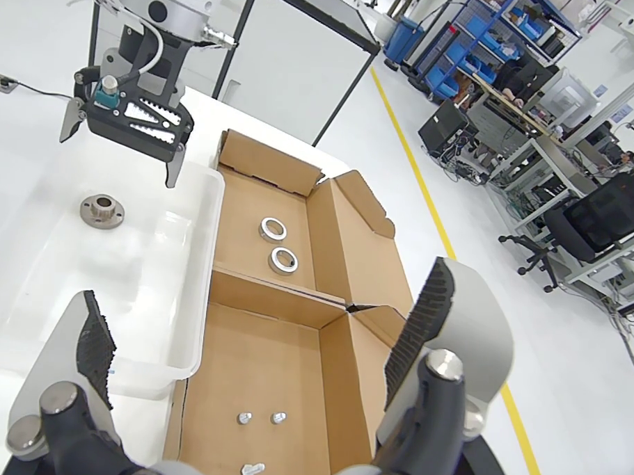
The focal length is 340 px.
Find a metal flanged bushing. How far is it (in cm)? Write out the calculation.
Location: (101, 211)
Opposite edges: (102, 194), (102, 228)
Span in the image = 228 - 194 = 34 px
Actual span ≈ 4.8 cm
Distance = focal length × actual span / span in the image = 340 × 4.8 / 34 = 48.0 cm
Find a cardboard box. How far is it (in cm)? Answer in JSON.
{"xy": [280, 349], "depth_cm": 47.1}
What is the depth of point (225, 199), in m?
0.59
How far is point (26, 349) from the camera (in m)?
0.27
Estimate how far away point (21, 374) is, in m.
0.32
